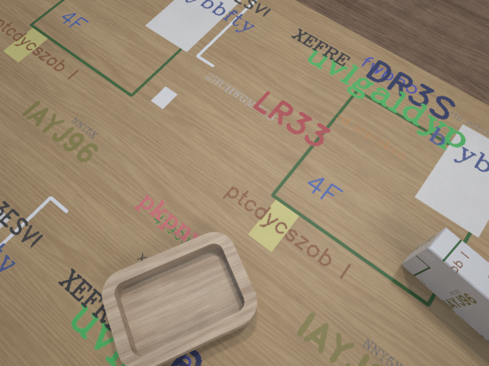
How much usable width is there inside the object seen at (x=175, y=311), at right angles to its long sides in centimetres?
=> 4.9
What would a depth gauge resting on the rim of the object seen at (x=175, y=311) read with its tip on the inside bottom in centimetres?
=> 1.3
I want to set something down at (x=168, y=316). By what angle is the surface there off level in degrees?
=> 0
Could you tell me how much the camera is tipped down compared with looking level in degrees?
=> 67
